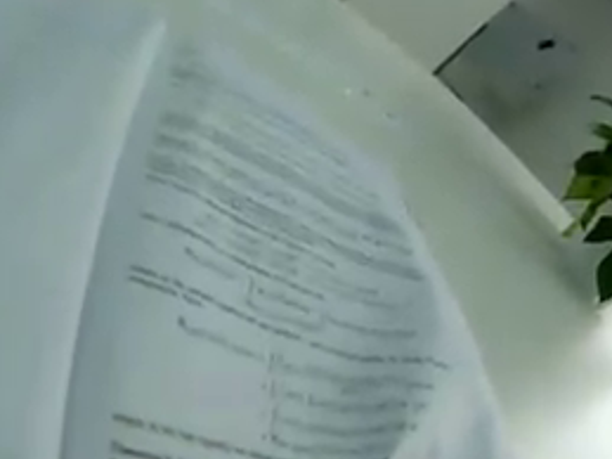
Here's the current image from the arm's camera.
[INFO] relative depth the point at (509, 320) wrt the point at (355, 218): 10.5cm.
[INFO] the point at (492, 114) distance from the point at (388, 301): 319.8cm.
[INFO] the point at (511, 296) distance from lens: 39.0cm.
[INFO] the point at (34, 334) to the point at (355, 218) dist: 17.0cm.
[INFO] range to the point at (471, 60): 339.3cm.
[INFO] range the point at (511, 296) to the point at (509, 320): 4.8cm.
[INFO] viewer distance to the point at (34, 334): 10.1cm.
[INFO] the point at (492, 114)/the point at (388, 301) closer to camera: The point at (388, 301).
